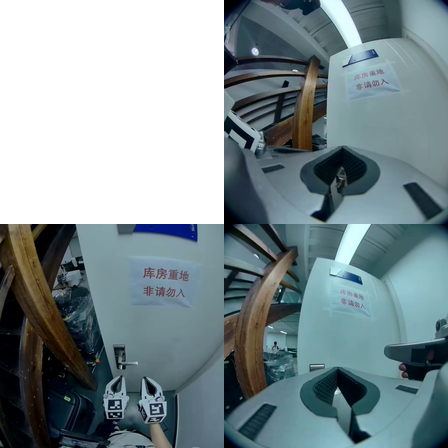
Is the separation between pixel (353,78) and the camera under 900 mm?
Yes.
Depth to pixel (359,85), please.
Approximately 352 mm.
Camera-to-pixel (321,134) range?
Approximately 2621 mm.
